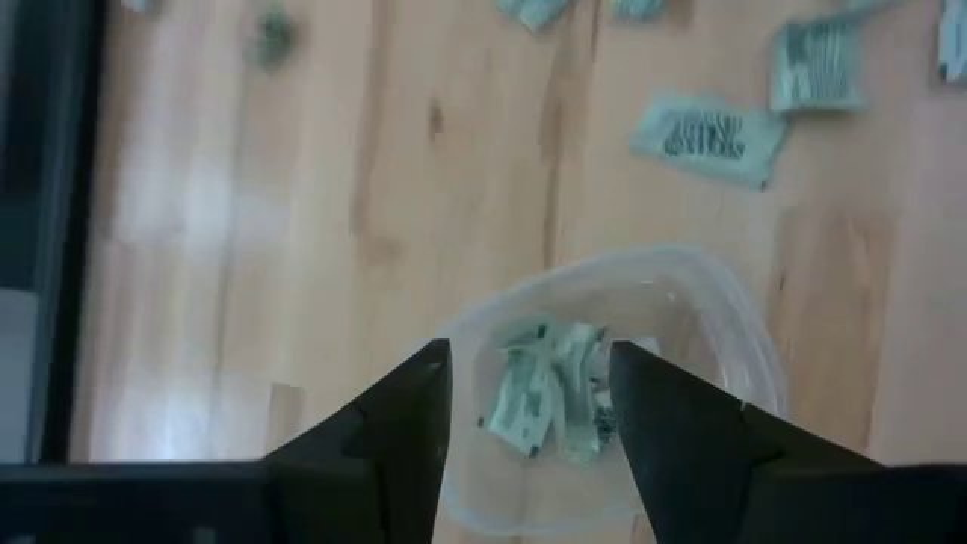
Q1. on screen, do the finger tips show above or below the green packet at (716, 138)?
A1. Below.

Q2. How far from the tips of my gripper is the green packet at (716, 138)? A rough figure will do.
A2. 0.16 metres.

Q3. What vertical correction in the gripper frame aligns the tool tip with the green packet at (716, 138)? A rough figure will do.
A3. Up by 0.04 metres.

